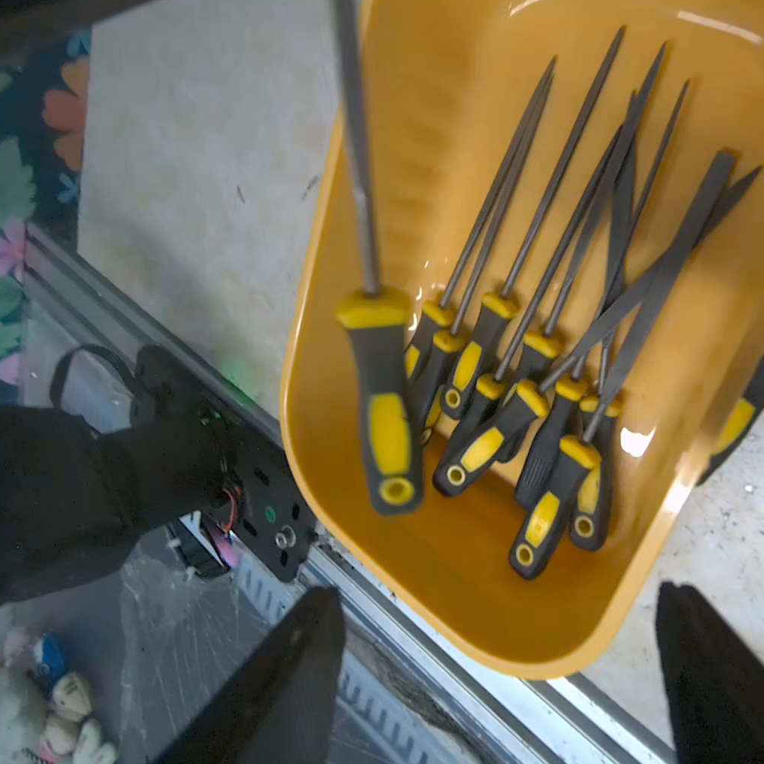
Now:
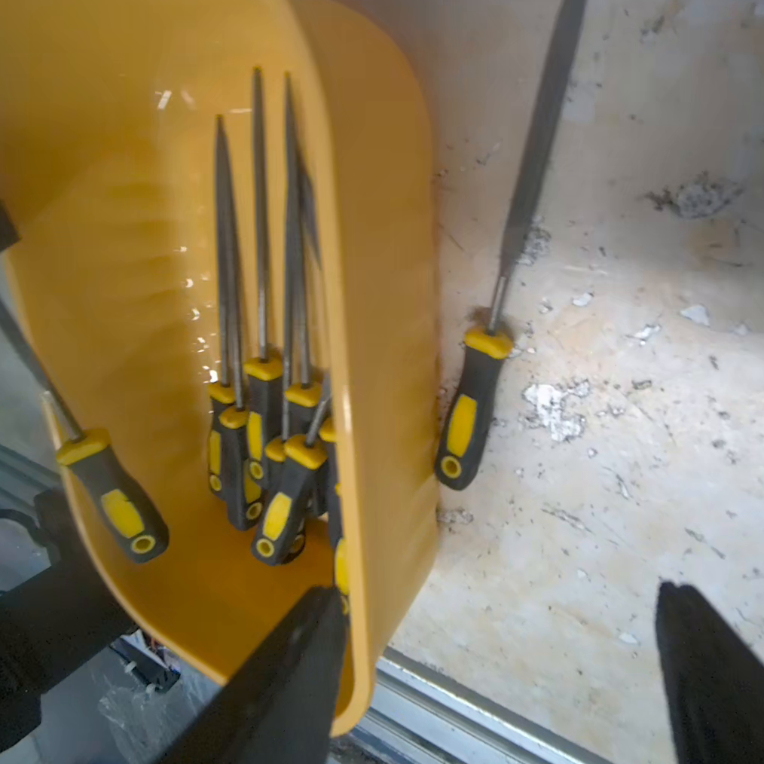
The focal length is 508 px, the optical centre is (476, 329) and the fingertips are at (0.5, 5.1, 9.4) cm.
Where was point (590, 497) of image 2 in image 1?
out of view
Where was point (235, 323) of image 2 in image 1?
[483, 254]
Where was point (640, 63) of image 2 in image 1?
out of view
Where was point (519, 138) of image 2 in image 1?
out of view
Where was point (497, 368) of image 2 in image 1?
out of view
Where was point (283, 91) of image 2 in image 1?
[654, 57]
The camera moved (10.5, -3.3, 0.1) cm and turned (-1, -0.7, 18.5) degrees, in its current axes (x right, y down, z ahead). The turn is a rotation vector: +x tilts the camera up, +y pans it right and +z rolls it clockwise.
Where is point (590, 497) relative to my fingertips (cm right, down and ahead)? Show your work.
In image 1: out of view, so can't triangulate
Depth by eye ≈ 18.3 cm
Right of the camera ≈ 4.1 cm
Down from the camera ≈ 5.6 cm
Offset = (right, down, depth) − fingertips = (4.1, 5.6, 18.3) − (0.5, 5.1, 9.4) = (3.6, 0.5, 8.9) cm
Between the fingers? no
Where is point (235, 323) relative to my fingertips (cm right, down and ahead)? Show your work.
In image 1: (483, 254)
Lens distortion: small
Corrected for the turn = (483, 254) rotated by (1, 0.7, -18.5) degrees = (463, 246)
Shift in x = 463 − 235 = 228 px
Pixels from centre = 463 − 476 = -13 px
Depth = (focal length × move right − pixels from centre × move ahead) ÷ shift = (508 × 10.5 − (-13) × 0.1) ÷ 228 = (5334 − (-1.3)) ÷ 228 = 5335.3 ÷ 228 = 23.4 cm
Right of the camera = (x − centre x) × depth ÷ focal length = (235 − 476) × 23.4 ÷ 508 = -11.1 cm
Down from the camera = (y − centre y) × depth ÷ focal length = (323 − 329) × 23.4 ÷ 508 = -0.3 cm
Offset = (right, down, depth) − fingertips = (-11.1, -0.3, 23.4) − (0.5, 5.1, 9.4) = (-11.6, -5.4, 14.0) cm
Between the fingers? no
